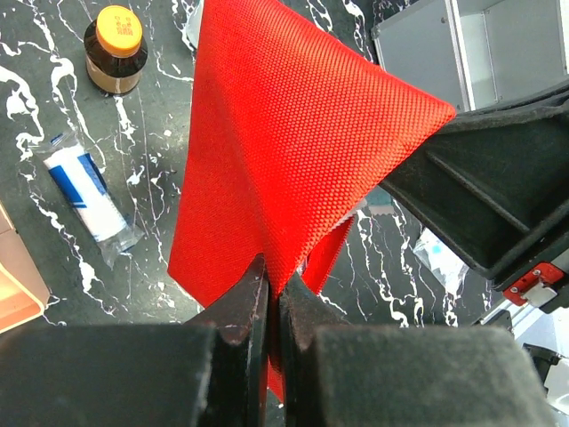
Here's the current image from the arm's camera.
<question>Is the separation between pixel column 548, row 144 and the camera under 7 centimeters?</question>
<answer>no</answer>
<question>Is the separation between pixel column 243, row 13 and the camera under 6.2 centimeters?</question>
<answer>no</answer>
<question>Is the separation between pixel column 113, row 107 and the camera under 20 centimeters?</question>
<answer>no</answer>
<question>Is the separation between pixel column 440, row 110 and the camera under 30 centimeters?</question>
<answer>yes</answer>
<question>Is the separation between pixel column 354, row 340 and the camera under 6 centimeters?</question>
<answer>yes</answer>
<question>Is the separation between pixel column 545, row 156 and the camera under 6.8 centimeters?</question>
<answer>no</answer>
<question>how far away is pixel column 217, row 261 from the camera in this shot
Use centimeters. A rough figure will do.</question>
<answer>16 centimeters</answer>
